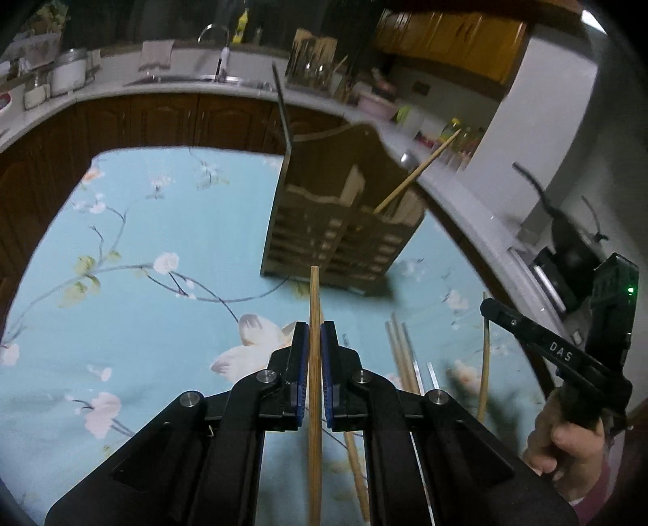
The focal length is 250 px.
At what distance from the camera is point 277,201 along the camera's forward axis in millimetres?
220

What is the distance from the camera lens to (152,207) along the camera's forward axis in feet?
0.997

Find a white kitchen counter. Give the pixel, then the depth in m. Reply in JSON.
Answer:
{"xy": [465, 194], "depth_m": 0.702}

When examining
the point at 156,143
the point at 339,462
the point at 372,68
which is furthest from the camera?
the point at 372,68

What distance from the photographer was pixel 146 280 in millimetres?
228

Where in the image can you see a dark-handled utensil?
(282, 105)

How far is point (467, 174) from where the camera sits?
2.640 feet

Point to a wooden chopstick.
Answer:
[313,384]

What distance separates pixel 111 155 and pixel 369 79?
173.5cm

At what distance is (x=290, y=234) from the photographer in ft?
0.810

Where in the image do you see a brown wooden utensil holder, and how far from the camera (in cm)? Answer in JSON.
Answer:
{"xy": [344, 218], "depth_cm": 23.2}

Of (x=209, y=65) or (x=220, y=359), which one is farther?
(x=209, y=65)

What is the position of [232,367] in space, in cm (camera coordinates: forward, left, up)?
(20.2, 7.1, -9.1)

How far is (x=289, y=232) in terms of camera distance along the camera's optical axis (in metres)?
0.244

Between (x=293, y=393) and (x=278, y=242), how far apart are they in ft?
0.640

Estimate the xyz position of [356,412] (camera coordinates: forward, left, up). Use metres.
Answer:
(0.066, -0.014, -0.045)

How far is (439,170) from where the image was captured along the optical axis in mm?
813

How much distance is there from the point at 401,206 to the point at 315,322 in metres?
0.193

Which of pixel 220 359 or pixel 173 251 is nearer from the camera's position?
pixel 220 359

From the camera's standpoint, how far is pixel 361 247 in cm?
26.0

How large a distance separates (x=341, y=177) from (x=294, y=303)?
14.9 cm
